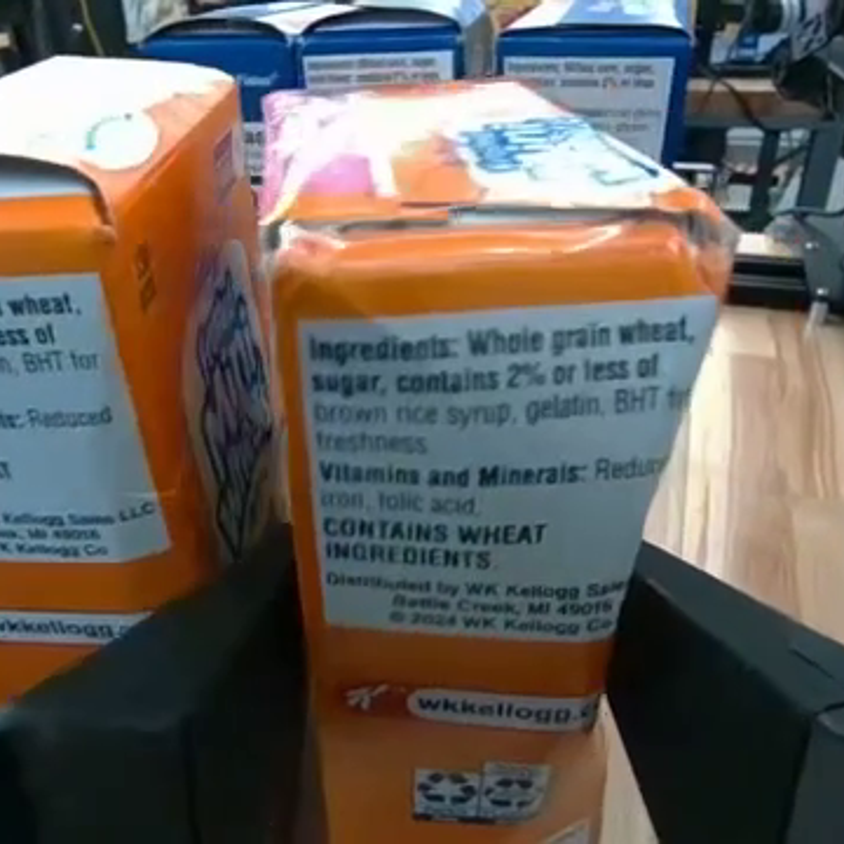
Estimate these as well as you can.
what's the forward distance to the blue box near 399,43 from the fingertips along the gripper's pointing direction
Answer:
About 10.0 centimeters.
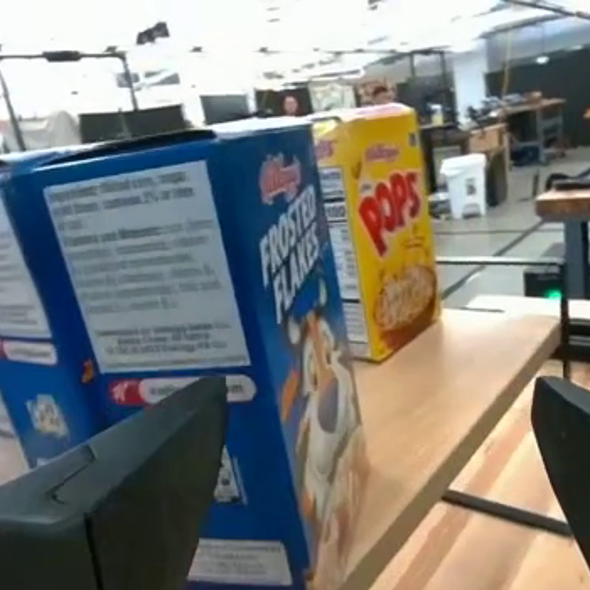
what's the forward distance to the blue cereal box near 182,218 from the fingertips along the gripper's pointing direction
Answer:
About 1.7 centimeters.
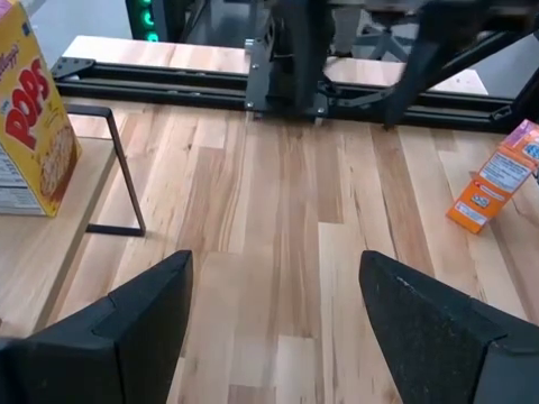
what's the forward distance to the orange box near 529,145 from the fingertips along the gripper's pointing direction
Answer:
About 27.3 centimeters.
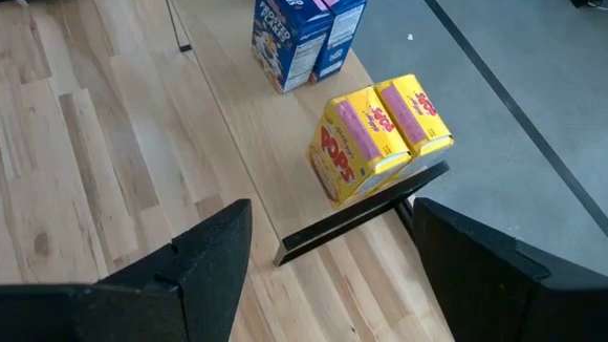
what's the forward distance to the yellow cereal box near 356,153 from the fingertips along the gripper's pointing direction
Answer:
About 16.7 centimeters.
